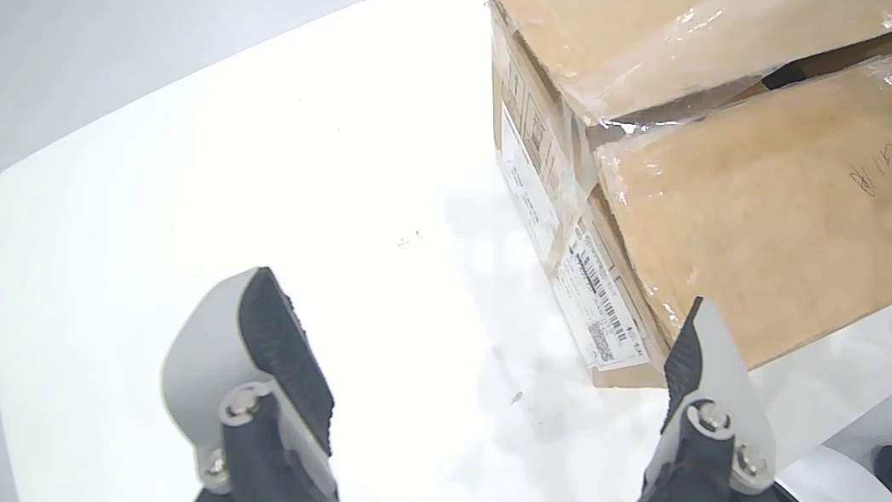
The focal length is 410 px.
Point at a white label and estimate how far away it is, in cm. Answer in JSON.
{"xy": [599, 318], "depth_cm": 25.8}
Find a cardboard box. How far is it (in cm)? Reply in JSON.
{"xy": [675, 32], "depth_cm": 22.1}
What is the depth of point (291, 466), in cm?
7.2
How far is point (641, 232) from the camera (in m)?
0.189
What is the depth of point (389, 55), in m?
0.421
